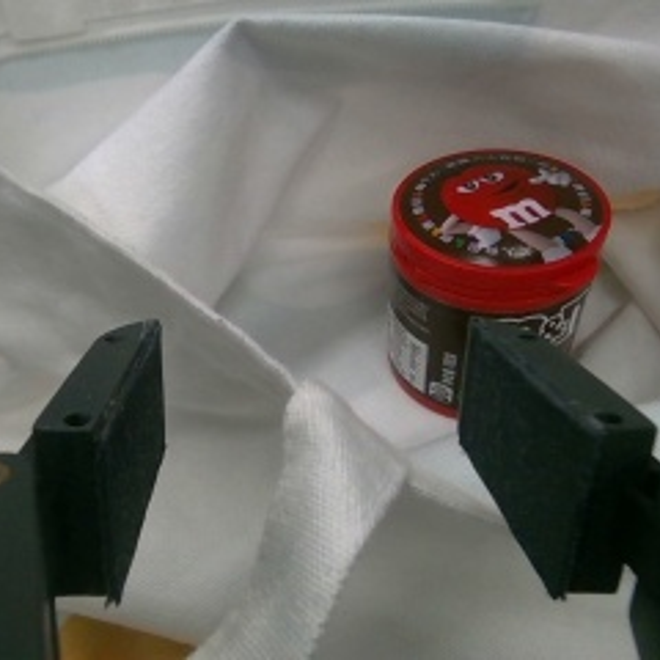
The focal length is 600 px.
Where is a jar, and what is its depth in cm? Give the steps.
Position in the image: (496, 276)
Edge pixels: (401, 281), (590, 285)
Size in the image = √((590 - 401)² + (285 - 281)²) = 189 px
Actual size ≈ 5.4 cm
Depth = focal length · actual size / size in the image = 600 · 5.4 / 189 = 17.1 cm
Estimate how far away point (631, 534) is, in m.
0.07
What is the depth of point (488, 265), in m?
0.17
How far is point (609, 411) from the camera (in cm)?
7.1
